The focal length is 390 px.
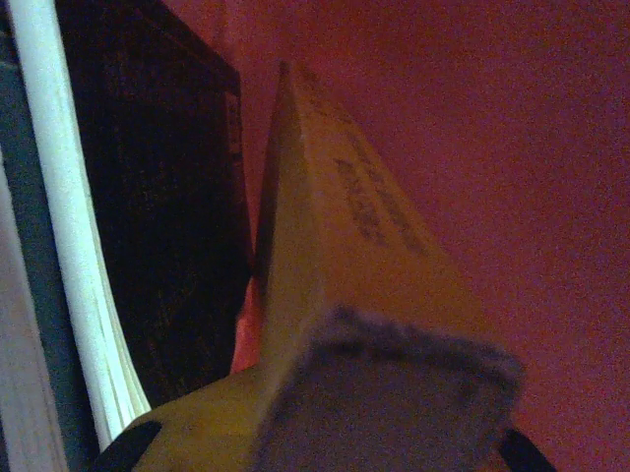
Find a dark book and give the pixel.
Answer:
[158,197]

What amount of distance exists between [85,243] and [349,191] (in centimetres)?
6.0

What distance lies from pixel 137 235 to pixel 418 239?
0.072m

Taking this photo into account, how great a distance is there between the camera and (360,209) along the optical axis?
0.216 feet

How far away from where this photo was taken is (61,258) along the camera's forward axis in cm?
8.6

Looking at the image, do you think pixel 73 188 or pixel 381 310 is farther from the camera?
pixel 73 188

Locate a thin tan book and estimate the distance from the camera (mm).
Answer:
[335, 226], 58 mm

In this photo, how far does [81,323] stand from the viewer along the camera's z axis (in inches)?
3.58

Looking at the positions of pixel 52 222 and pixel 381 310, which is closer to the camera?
pixel 381 310

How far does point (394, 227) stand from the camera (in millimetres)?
64

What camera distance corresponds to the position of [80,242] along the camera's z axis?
0.085 meters

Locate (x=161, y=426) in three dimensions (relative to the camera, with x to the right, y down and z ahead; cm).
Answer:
(-2.4, 3.0, 6.2)

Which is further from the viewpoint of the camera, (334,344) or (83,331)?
(83,331)

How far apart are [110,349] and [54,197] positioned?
0.123 feet

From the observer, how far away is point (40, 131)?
0.258ft

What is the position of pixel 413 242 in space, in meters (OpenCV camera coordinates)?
(0.016, 0.001, 0.062)

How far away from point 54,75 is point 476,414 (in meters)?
0.095

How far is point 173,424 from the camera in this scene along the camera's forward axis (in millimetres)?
62

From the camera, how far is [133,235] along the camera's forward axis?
98 mm
